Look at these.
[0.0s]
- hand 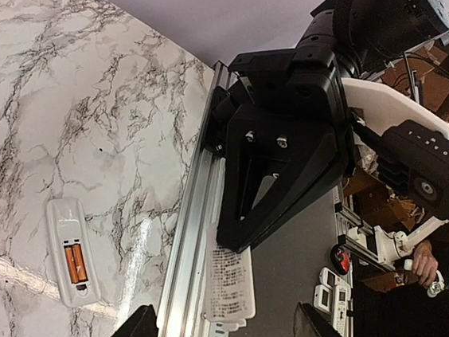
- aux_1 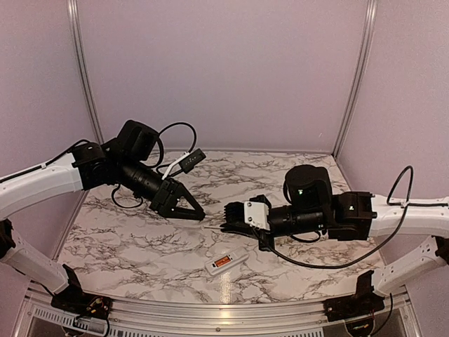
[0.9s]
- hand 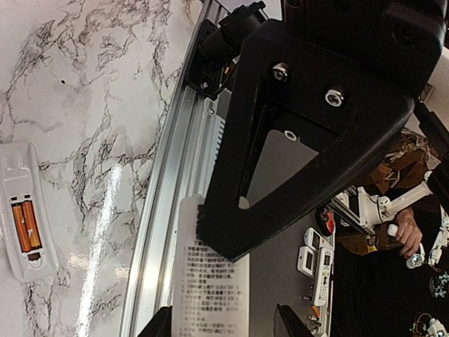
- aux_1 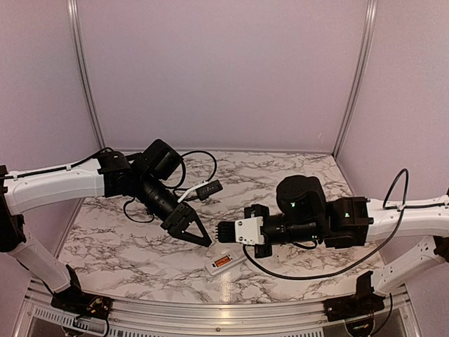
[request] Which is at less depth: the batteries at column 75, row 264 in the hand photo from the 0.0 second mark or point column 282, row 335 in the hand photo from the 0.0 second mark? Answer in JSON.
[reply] {"answer": "batteries at column 75, row 264 in the hand photo from the 0.0 second mark"}
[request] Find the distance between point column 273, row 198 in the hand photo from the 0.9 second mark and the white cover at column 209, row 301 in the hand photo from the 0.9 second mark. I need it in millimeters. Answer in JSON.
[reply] {"answer_mm": 36}
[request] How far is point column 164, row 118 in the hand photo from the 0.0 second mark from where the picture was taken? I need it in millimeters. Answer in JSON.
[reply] {"answer_mm": 484}
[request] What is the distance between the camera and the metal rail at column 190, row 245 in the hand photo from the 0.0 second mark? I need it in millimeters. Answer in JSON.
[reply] {"answer_mm": 401}
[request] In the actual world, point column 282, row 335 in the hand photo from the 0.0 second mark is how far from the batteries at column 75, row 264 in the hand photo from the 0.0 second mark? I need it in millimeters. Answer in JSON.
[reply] {"answer_mm": 387}
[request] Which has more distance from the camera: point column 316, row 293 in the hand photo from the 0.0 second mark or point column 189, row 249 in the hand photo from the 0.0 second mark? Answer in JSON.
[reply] {"answer": "point column 316, row 293 in the hand photo from the 0.0 second mark"}
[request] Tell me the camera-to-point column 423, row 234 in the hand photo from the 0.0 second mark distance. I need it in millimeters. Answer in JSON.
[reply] {"answer_mm": 767}
